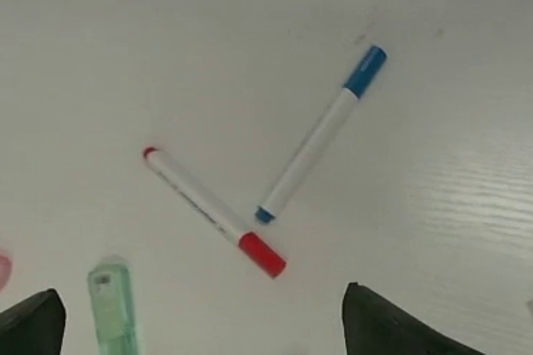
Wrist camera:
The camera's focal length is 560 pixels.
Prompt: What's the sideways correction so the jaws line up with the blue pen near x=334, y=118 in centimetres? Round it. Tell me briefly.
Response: Approximately 7 centimeters right.

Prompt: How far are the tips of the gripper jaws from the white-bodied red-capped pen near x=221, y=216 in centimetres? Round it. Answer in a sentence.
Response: It measures 21 centimeters.

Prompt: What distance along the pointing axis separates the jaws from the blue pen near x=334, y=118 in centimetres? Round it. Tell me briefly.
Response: 19 centimeters along the approach axis.

